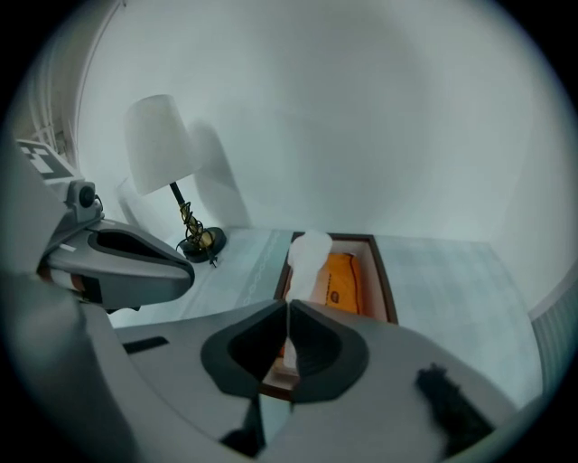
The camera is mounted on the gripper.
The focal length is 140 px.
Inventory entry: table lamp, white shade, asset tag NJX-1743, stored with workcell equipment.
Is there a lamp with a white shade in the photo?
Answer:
Yes, there is.
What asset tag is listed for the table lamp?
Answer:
NJX-1743
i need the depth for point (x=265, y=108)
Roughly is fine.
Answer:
21 centimetres.
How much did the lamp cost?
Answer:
Can't tell from the photo.
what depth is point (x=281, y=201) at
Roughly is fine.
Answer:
33 centimetres.
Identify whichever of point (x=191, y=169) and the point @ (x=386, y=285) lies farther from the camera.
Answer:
Point (x=191, y=169).
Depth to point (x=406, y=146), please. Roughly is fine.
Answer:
19 centimetres.
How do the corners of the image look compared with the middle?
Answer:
The corners are dark, while the middle is much brighter.
